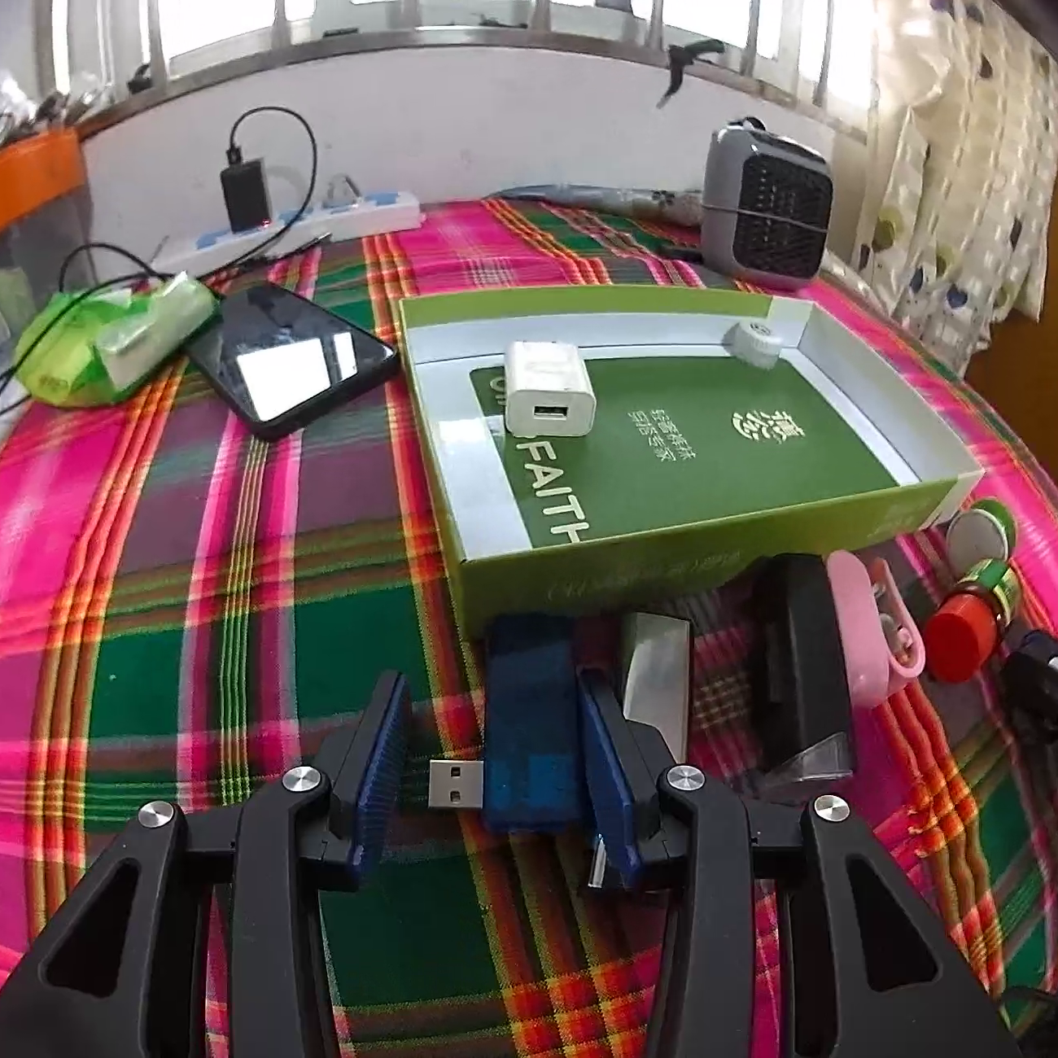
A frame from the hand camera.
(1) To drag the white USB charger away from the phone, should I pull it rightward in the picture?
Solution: yes
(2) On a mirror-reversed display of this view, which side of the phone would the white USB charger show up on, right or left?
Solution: left
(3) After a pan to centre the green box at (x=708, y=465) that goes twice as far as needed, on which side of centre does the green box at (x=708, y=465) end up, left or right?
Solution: left
